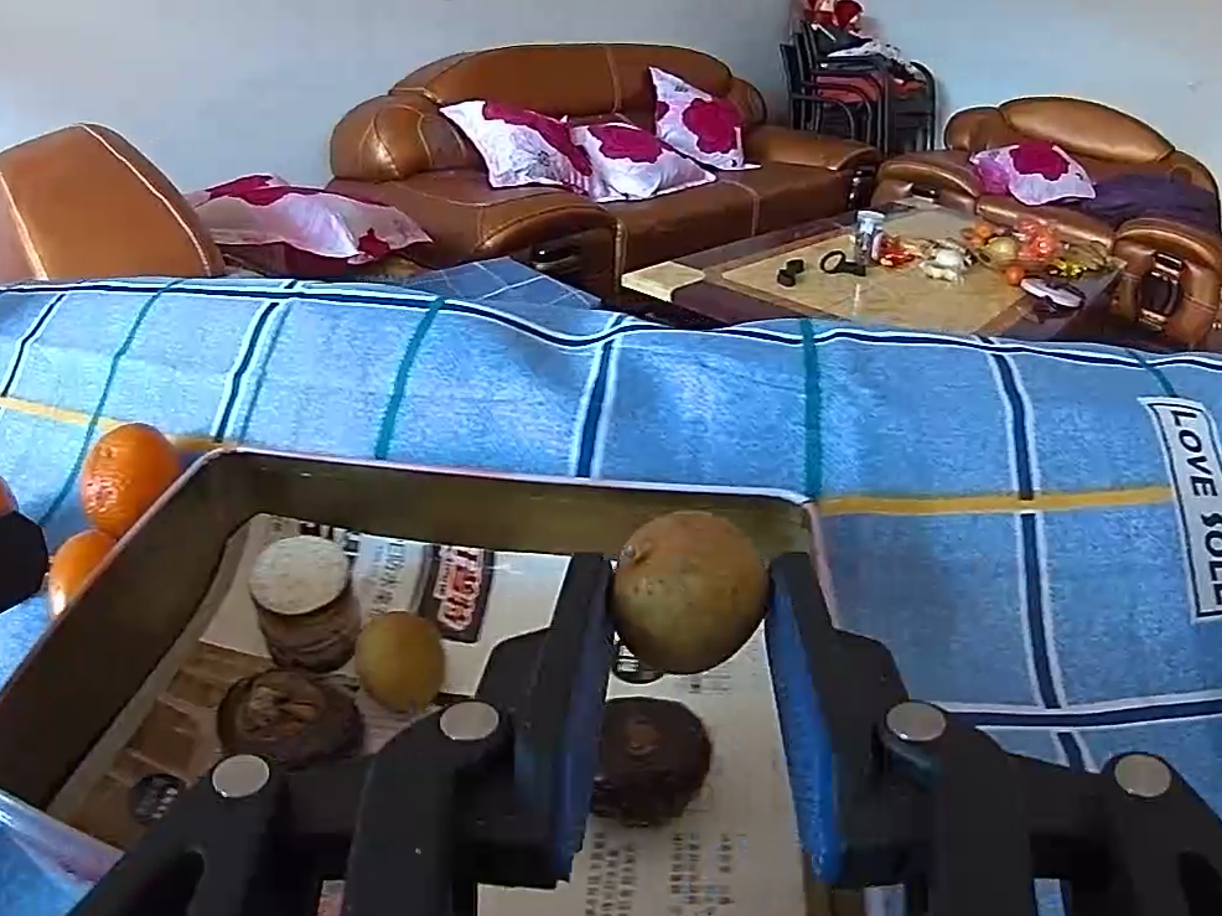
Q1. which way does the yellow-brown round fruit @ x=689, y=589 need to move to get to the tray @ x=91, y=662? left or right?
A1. left

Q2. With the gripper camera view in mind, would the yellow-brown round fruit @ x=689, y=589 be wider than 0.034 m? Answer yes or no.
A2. no

